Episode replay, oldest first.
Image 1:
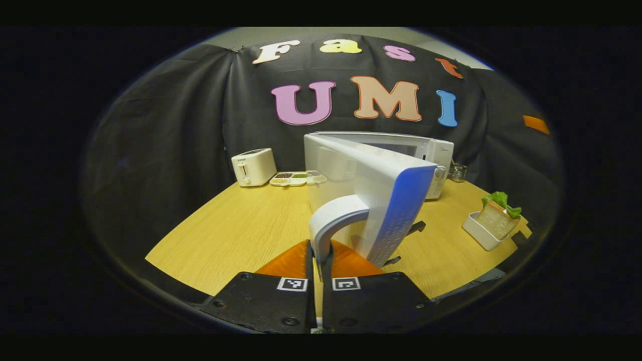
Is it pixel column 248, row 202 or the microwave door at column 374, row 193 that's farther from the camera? Pixel column 248, row 202 sits farther back.
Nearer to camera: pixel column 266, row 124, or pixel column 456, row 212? That's pixel column 456, row 212.
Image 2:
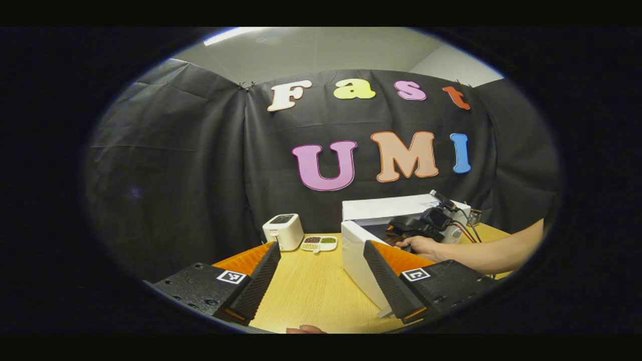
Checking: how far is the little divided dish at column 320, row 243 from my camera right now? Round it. Estimated at 27 in.
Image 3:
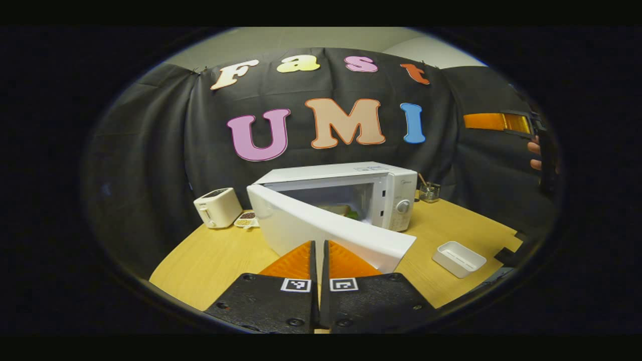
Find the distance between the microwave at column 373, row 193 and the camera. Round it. 16 in or so.
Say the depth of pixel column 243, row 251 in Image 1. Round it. Somewhere near 10 in.
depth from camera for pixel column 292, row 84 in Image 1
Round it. Around 23 in.
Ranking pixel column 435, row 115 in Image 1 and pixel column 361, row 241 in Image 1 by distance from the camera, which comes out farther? Pixel column 435, row 115 in Image 1, it's more distant.
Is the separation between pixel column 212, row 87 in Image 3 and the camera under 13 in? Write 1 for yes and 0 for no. 0
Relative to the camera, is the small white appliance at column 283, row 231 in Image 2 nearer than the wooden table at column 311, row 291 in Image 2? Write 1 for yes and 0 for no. 0
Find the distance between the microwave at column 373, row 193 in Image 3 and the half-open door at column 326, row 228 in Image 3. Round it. It comes to 12 in.
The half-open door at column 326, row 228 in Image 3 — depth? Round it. I'd say 6 in.
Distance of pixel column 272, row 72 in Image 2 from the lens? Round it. Roughly 29 in from the viewpoint.
